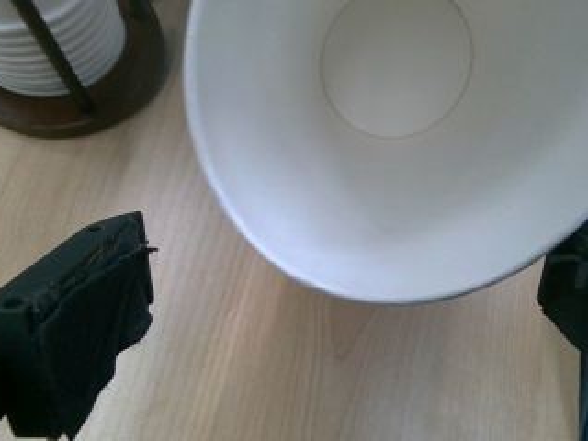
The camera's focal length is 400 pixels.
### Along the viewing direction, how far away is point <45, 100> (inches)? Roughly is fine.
It's 8 in away.

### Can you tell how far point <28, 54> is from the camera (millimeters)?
175 mm, roughly.

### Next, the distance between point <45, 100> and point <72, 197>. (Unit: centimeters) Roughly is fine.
Roughly 5 cm.

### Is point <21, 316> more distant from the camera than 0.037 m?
yes

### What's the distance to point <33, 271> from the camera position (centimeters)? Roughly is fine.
7 cm or so.

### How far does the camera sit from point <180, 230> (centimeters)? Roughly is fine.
It's 20 cm away.

